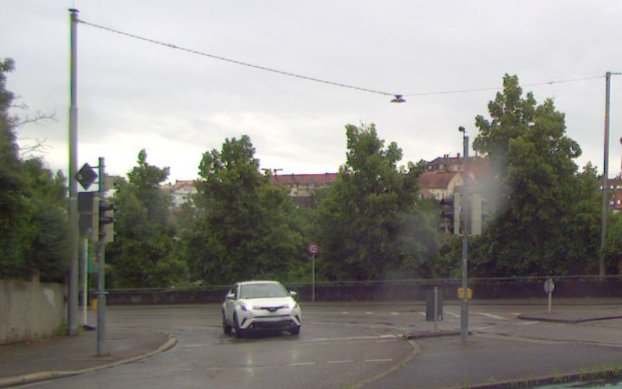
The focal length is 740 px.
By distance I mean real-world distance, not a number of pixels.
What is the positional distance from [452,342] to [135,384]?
649 cm

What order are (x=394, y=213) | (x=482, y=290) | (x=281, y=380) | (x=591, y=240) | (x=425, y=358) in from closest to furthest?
1. (x=281, y=380)
2. (x=425, y=358)
3. (x=591, y=240)
4. (x=482, y=290)
5. (x=394, y=213)

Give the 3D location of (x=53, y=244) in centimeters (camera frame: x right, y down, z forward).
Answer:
(-659, 130, 2045)

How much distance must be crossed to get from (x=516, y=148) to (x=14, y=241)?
20782 mm

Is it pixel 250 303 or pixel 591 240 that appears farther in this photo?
pixel 591 240

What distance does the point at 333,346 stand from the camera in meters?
14.8

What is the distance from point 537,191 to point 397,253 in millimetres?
9297

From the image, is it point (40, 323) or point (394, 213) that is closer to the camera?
point (40, 323)

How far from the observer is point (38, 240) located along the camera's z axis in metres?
19.8

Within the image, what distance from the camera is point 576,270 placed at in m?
33.4

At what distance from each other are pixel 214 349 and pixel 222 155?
3239 centimetres

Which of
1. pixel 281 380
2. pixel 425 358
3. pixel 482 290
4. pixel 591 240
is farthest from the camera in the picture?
pixel 482 290

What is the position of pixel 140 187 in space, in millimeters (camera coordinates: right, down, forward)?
(-11204, -354, 52209)

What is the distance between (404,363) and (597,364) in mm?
2774

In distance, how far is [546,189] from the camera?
31851 millimetres

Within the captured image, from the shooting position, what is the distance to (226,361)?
13.2 metres

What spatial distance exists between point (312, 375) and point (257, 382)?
2.66 ft

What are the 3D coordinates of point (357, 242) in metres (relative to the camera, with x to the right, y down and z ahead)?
(2.57, 2.51, 40.17)

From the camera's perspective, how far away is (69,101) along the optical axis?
2220 cm

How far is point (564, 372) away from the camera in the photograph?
9.12m

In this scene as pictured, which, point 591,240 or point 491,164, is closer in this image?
point 591,240

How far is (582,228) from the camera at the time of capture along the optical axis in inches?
1238

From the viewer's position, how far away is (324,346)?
15032 mm
